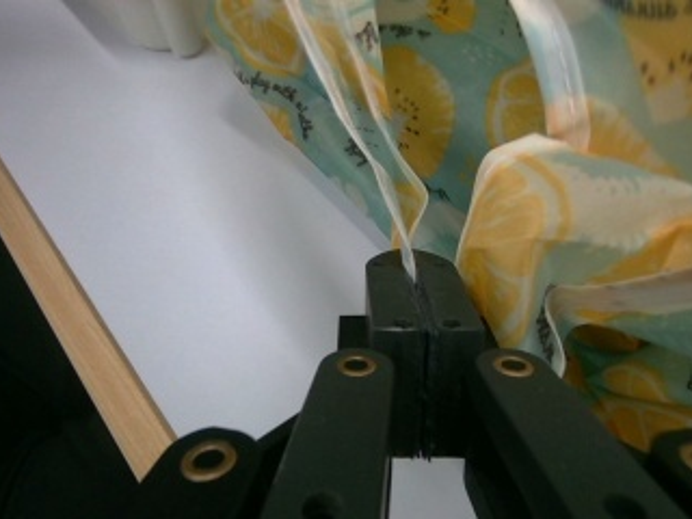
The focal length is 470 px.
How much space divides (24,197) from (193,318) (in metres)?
0.106

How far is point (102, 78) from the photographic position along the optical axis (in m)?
0.239

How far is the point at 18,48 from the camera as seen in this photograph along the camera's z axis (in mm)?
255

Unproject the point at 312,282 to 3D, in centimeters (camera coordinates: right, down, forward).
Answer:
(-1.2, 0.8, 17.3)

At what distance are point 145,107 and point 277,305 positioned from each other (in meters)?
0.128

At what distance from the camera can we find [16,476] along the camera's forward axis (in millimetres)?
236

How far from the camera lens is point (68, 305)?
0.603ft

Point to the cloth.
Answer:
[600,215]

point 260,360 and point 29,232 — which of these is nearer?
point 260,360

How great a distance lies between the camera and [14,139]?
0.723 feet

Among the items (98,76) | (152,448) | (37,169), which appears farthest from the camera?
(98,76)

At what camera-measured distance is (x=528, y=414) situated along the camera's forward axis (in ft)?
0.197

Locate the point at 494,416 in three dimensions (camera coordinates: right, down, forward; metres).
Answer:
(0.020, 0.022, 0.064)

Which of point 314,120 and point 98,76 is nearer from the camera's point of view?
point 314,120

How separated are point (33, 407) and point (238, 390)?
191mm

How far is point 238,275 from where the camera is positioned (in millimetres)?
175

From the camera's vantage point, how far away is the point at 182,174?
203 millimetres

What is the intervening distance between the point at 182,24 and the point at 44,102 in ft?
0.251
